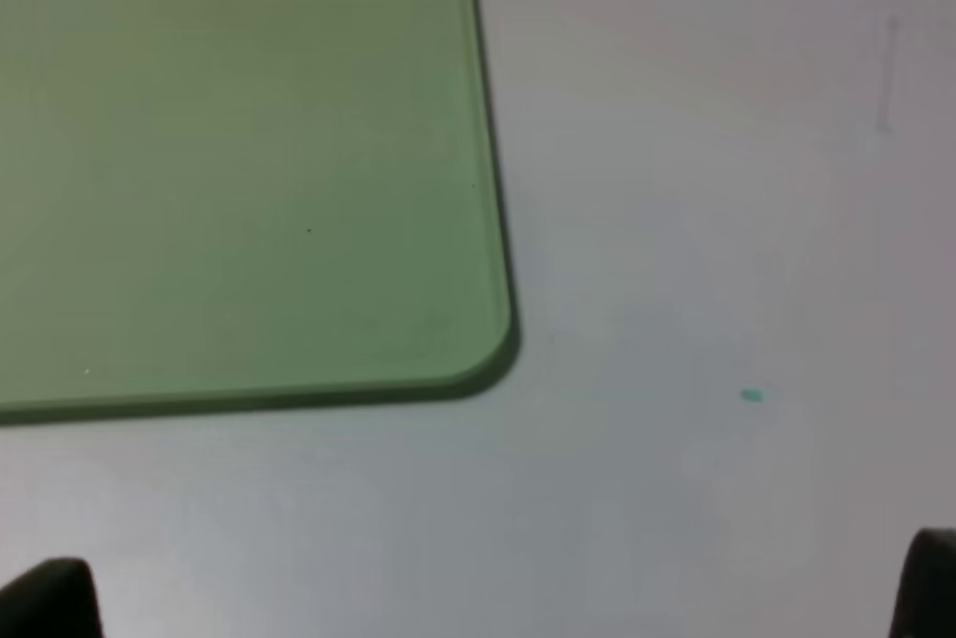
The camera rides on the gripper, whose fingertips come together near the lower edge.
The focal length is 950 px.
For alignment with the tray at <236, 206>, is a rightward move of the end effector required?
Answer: no
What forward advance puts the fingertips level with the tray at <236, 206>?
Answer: approx. 33.3 cm
